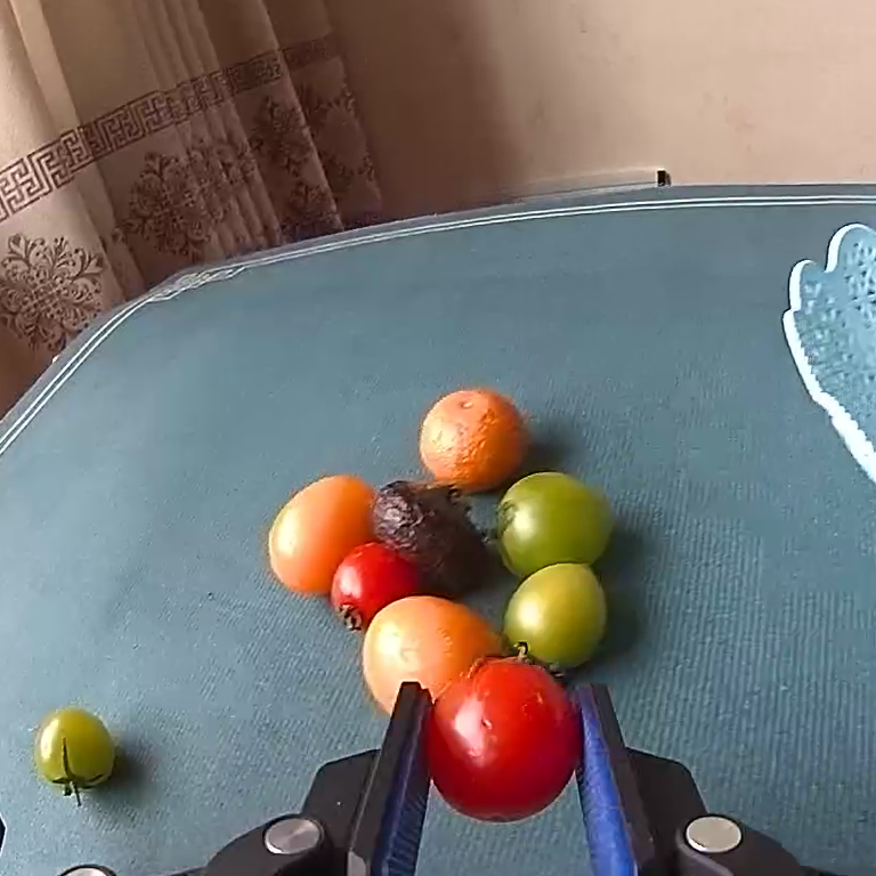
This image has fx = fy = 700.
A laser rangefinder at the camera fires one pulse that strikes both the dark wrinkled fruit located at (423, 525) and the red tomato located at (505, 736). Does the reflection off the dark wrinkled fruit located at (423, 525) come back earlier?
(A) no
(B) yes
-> (A)
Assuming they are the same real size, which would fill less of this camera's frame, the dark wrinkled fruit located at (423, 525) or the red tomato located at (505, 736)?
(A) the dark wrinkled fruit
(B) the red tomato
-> (A)
